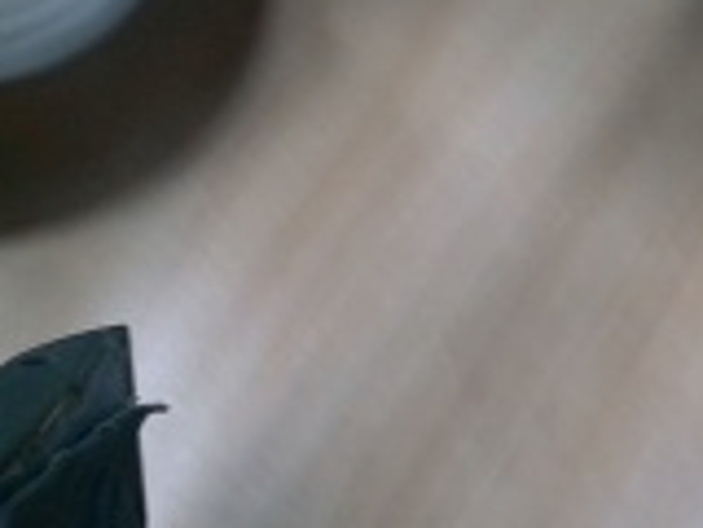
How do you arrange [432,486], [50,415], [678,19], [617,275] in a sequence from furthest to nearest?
[678,19], [617,275], [432,486], [50,415]

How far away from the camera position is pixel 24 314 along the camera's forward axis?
14.2cm

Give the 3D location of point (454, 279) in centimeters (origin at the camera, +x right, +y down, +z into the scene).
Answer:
(1.7, 0.3, 15.8)

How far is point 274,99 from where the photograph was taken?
0.554 feet

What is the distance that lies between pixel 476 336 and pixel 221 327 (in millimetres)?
40

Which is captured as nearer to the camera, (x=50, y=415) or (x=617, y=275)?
(x=50, y=415)

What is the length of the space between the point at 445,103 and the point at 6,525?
12.5cm

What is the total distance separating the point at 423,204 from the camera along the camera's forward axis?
0.539 ft

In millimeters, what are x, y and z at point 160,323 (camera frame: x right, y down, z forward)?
(-28, 9, 145)

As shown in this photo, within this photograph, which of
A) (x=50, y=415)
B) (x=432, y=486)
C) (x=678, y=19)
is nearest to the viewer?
(x=50, y=415)

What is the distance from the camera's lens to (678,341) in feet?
0.52

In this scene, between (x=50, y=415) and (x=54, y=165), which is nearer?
(x=50, y=415)

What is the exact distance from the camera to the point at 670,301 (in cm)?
16.4

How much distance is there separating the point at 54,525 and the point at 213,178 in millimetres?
91

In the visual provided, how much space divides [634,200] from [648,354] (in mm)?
31

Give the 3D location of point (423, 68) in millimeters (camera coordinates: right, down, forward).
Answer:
(14, -35, 179)

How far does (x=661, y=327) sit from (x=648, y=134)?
41 mm

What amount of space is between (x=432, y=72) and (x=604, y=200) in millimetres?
39

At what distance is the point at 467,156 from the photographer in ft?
0.56

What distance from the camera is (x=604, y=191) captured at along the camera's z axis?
0.17 metres

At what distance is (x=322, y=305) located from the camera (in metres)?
0.15

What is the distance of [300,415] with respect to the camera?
0.14 meters
